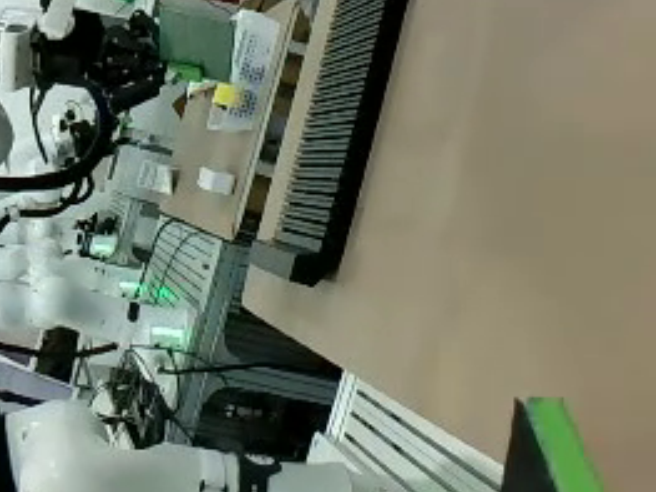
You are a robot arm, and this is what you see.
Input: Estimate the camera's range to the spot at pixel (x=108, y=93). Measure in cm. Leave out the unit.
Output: 94.6
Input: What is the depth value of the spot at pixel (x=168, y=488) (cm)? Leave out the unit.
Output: 99.0
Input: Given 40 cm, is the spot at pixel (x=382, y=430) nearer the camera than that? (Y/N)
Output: N.
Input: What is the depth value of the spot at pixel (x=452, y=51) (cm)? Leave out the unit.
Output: 80.5
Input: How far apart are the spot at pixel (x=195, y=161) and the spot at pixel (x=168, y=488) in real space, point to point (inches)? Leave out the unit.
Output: 64.5
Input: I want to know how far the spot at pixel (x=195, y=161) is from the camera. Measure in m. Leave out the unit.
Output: 2.532
